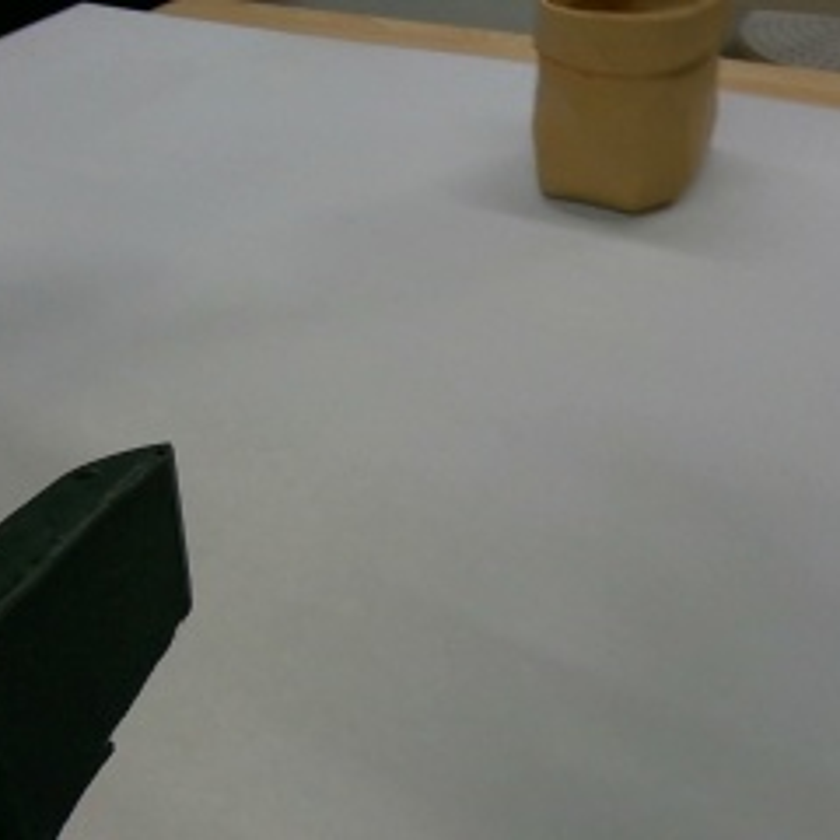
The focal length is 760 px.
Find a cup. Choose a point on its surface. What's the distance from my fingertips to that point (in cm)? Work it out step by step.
Where the fingertips would meet: pixel (527, 463), depth: about 11.2 cm
Cup: pixel (624, 96), depth: about 26.6 cm
Forward = object depth - fingertip depth = 26.6 - 11.2 = 15.4 cm
Right of the fingertips: about 4.6 cm
Down from the fingertips: about -12.0 cm
Total distance = sqrt(forward^2 + right^2 + down^2) = sqrt(15.4^2 + 4.6^2 + (-12.0)^2) = 20.1 cm
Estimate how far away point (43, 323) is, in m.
0.284
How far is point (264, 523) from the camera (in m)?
0.208
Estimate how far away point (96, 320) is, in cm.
28.2
